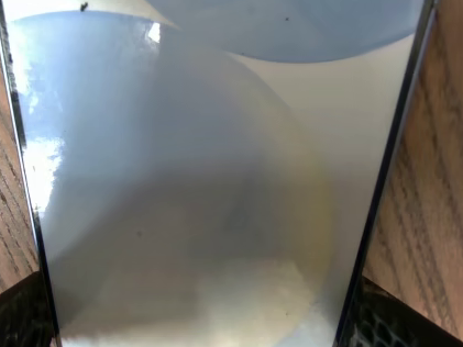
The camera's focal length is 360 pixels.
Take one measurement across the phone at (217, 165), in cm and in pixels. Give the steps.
Actual size: about 7.6 cm
Edge pixels: (21, 165), (388, 165)
Apparent size = 388 - 21 = 367 px
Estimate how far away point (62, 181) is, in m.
0.07
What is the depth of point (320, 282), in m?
0.08
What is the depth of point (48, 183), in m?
0.07
